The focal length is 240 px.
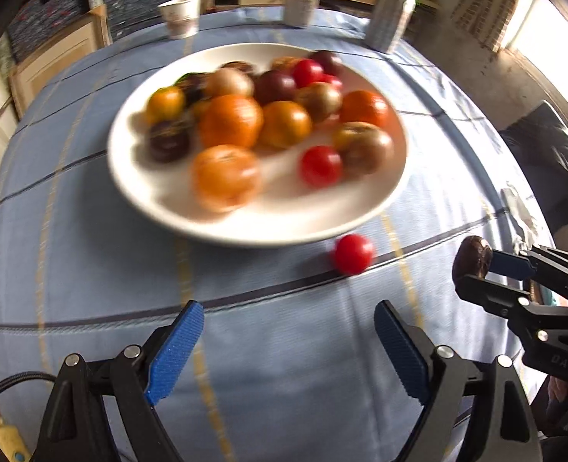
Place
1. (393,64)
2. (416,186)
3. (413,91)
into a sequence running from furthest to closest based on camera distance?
(393,64) > (413,91) > (416,186)

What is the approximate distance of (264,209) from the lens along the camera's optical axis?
0.157m

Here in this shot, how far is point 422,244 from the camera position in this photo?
0.174 m

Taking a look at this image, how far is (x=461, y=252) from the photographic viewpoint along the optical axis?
121 millimetres

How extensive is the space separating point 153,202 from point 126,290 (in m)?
0.065

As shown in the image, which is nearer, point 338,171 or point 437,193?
point 338,171

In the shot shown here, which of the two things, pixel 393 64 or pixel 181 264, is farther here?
pixel 393 64

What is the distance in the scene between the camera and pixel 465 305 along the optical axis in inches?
6.11

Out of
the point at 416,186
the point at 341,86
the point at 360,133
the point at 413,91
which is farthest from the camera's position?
the point at 413,91

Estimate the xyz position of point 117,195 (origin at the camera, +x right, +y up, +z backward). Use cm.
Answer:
(-14.0, 3.1, -16.1)

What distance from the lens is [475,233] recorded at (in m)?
0.186

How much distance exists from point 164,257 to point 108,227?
0.199ft

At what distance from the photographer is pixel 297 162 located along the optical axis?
17.9 centimetres

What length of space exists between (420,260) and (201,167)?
6.81 inches

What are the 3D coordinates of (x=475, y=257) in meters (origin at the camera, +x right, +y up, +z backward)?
(0.120, -0.015, -0.112)

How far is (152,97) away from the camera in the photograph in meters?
0.149

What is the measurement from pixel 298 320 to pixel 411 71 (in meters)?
0.463

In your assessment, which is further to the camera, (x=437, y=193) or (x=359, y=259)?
(x=437, y=193)

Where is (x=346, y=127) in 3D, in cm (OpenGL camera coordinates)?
(4.6, 7.8, -16.0)

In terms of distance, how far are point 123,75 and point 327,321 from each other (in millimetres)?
421

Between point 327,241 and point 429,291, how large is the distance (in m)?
0.094

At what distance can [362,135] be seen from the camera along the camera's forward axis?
149mm

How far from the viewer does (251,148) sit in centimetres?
18.0
